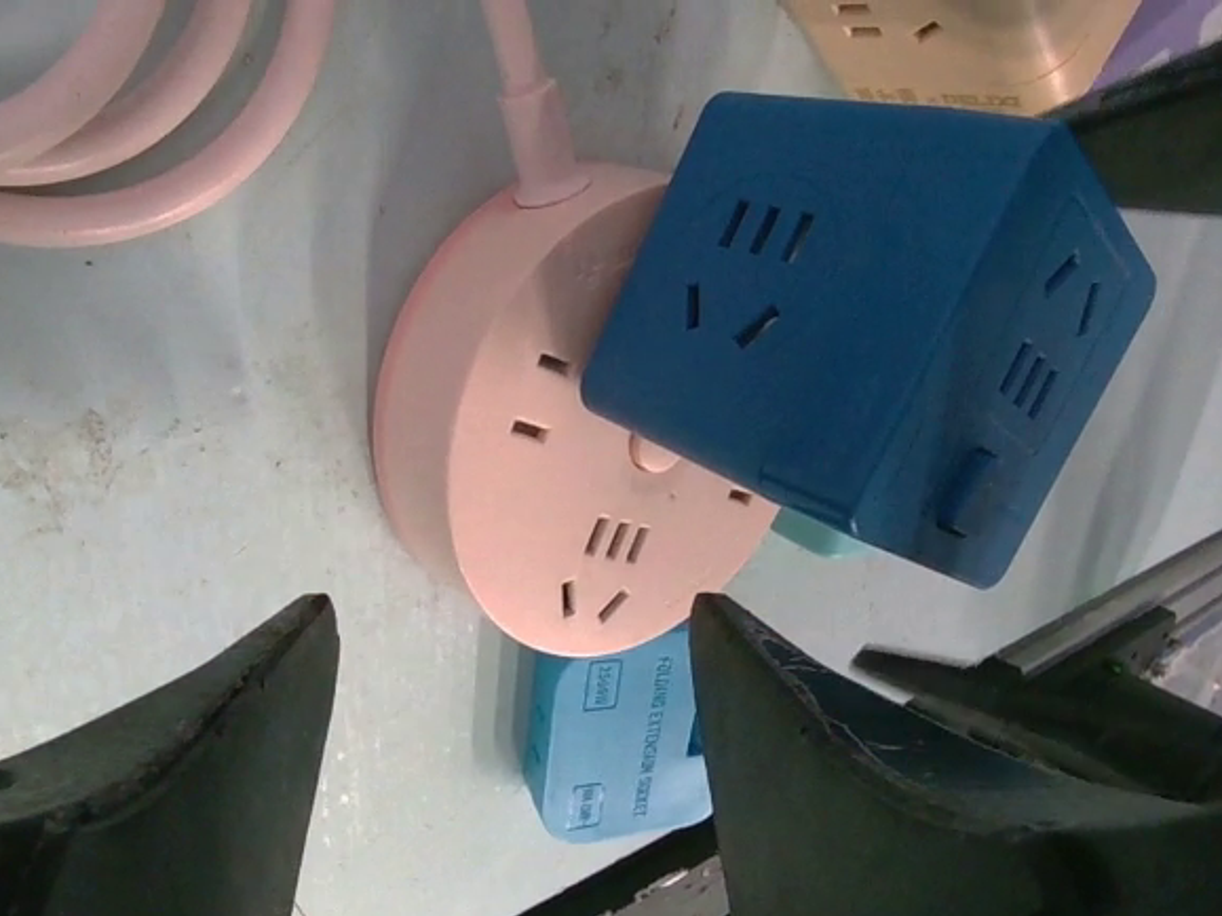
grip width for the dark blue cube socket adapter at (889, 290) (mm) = 79
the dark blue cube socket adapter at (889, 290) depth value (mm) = 123
